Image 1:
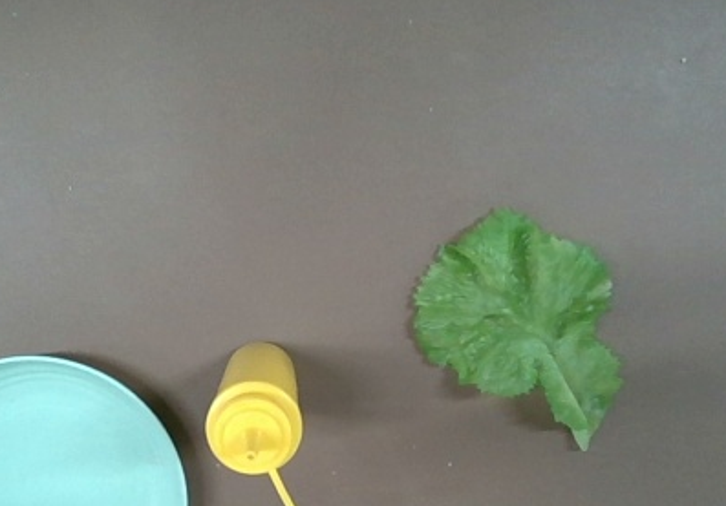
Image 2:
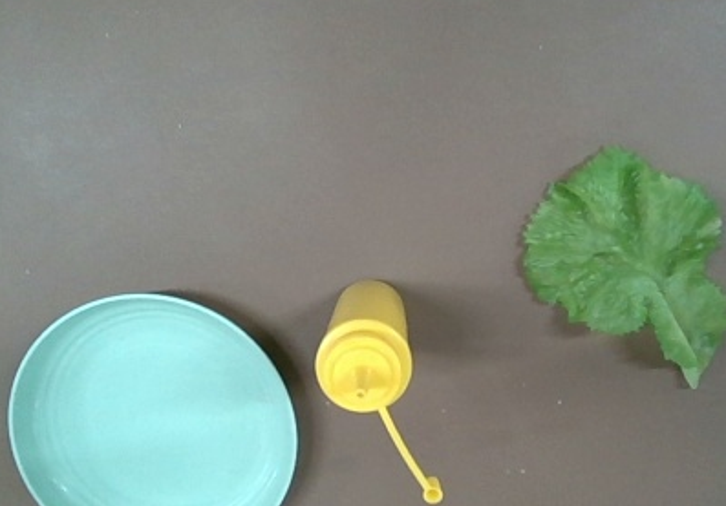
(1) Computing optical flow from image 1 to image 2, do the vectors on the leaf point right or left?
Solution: right
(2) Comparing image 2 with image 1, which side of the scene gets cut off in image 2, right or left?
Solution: right
